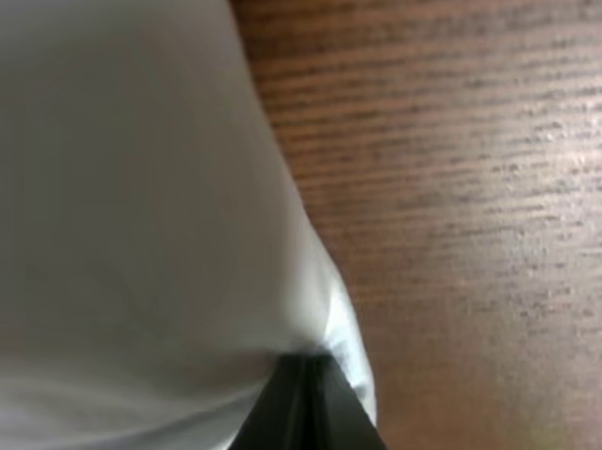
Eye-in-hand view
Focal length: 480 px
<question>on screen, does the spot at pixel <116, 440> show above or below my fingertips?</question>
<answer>below</answer>
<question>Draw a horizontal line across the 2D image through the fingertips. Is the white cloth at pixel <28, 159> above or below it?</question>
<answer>above</answer>
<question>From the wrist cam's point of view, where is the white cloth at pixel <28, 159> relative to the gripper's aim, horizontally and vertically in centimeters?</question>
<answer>4.1 left and 4.7 up</answer>
